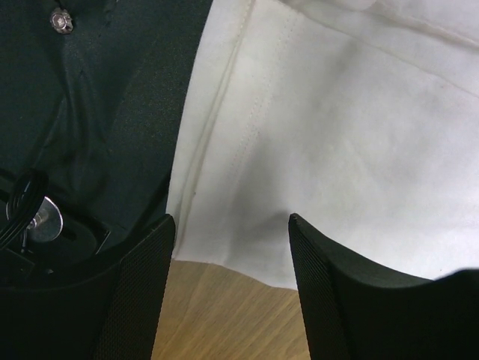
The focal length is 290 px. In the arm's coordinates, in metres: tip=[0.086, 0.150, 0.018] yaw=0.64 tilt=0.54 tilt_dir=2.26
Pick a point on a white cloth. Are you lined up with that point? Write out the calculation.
White cloth: at (331, 112)
Going straight down, the gripper lands at: (230, 212)
Gap right in the picture ~ 0.049 m
Gap up in the picture ~ 0.052 m
Picture right, in the arm's axes = (cos(yaw), sin(yaw)) = (cos(0.64), sin(0.64)) = (0.802, 0.597)
Picture up, in the arm's axes = (-sin(yaw), cos(yaw)) = (-0.597, 0.802)
Move = gap right * picture right + gap up * picture up = 0.049 * (0.802, 0.597) + 0.052 * (-0.597, 0.802) = (0.008, 0.071) m
Target = tip + move = (0.086, 0.150) + (0.008, 0.071) = (0.094, 0.221) m
Length of the move = sqrt(0.008**2 + 0.071**2) = 0.071 m
Lined up (within 0.02 m)? 0.071 >= 0.02, so no
